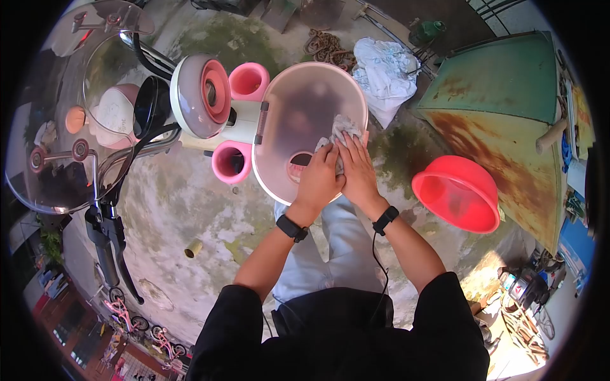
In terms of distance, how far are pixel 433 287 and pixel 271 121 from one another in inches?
20.04

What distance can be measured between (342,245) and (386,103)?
2.378ft

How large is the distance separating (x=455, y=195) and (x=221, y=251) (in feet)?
5.95

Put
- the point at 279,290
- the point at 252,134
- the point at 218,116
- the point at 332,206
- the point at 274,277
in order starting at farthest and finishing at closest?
the point at 332,206 > the point at 279,290 > the point at 252,134 > the point at 274,277 > the point at 218,116

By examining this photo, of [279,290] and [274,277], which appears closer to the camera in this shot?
[274,277]

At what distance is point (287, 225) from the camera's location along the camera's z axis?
1.146ft

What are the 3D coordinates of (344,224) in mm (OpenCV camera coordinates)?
(164, 123, 728)

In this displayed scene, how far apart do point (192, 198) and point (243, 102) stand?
1092mm

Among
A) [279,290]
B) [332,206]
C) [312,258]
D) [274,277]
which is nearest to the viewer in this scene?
[274,277]

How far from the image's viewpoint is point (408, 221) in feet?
4.27

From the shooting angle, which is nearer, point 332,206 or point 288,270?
point 288,270

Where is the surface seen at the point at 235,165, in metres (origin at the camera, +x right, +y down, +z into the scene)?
(-0.175, -0.071, 0.488)

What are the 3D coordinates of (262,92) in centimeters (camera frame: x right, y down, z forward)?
(-10.1, -25.9, 45.2)

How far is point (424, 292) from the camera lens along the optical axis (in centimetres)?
27.2

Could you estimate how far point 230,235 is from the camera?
1.37m

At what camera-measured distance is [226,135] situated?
458mm

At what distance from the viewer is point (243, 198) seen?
1.27 meters

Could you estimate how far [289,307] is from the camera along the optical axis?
46.2 cm

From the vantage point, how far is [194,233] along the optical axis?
4.566 ft

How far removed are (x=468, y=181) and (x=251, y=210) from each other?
1280 mm

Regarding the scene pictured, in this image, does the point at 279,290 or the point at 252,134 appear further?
the point at 279,290

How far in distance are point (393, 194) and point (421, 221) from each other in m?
0.39

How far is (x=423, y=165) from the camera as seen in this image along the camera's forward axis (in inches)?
44.75
